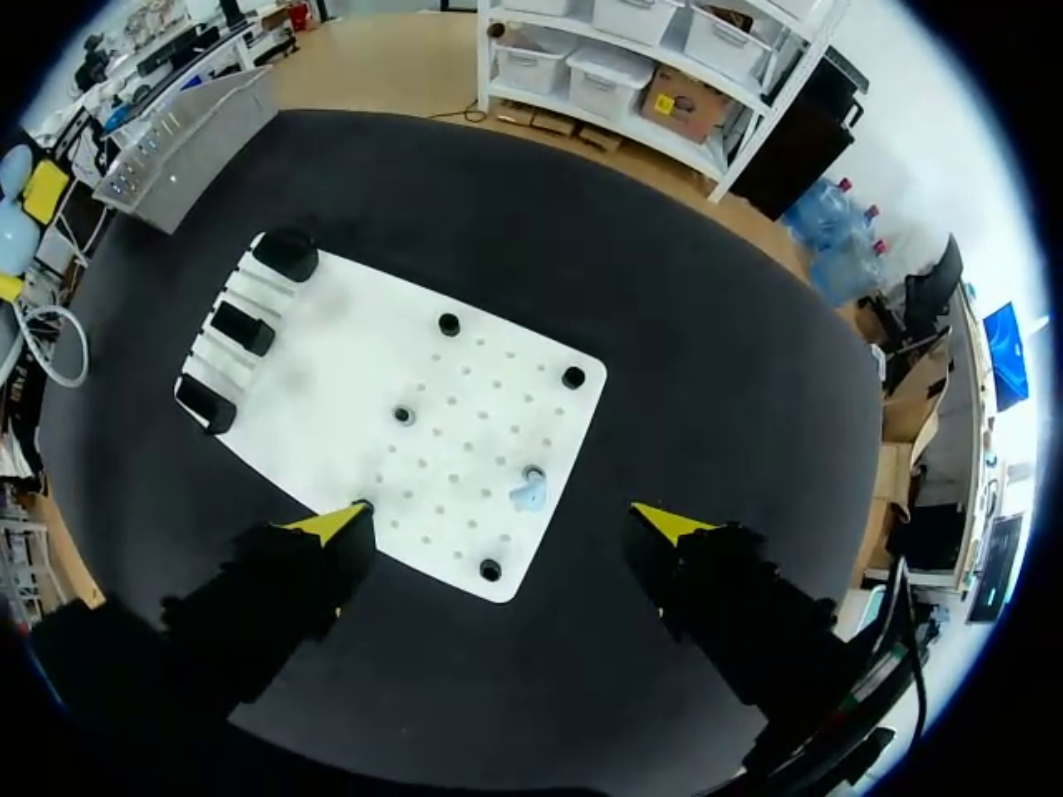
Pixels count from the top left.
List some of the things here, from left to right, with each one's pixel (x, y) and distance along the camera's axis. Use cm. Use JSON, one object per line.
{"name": "white pegboard", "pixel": [464, 427], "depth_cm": 19.9}
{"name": "light blue plastic part", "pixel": [532, 495], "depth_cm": 16.5}
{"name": "cardboard box", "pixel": [607, 141], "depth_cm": 121.0}
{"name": "white shelf", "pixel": [708, 158], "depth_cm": 110.2}

